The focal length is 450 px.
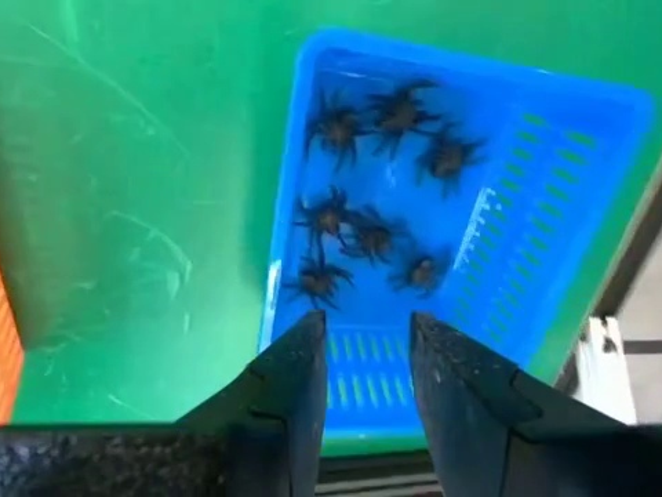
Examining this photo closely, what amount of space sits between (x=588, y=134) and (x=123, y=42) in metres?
0.163

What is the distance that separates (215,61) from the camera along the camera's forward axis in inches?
6.32

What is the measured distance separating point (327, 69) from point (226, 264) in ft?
0.311

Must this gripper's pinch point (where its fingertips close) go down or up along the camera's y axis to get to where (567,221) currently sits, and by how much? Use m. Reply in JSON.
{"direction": "up", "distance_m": 0.030}

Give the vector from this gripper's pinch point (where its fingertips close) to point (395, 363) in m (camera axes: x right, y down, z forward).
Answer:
(0.021, 0.036, 0.107)

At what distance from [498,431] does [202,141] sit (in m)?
0.150

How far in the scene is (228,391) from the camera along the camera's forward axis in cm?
6.7

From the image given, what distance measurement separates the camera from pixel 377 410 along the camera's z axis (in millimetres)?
198

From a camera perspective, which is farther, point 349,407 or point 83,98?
point 349,407

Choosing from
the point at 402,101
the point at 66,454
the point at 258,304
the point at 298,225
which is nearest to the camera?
the point at 66,454

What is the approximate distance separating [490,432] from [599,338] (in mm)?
248

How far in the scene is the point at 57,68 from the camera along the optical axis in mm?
152

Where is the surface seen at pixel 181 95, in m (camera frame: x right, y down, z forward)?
(-0.055, -0.056, 0.164)

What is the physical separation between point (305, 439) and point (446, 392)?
0.027 m

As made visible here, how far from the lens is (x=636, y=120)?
13.8cm

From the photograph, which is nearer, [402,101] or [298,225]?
[402,101]

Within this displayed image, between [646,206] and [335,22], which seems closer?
[335,22]

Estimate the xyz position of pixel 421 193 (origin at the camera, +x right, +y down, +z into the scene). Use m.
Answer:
(0.040, -0.024, 0.198)

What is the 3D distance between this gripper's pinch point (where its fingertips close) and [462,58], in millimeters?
76

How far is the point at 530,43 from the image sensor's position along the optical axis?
0.584ft

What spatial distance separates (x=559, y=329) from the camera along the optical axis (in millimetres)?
268

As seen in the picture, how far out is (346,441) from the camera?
282mm

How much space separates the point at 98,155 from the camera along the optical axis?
169 mm

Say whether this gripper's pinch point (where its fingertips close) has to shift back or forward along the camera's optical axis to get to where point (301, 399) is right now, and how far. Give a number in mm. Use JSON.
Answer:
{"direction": "back", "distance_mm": 45}

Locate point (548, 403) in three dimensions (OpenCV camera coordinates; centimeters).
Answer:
(3.1, 2.2, 6.3)

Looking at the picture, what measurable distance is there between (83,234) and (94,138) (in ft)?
0.137

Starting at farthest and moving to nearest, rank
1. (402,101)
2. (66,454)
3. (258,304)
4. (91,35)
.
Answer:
(258,304) → (402,101) → (91,35) → (66,454)
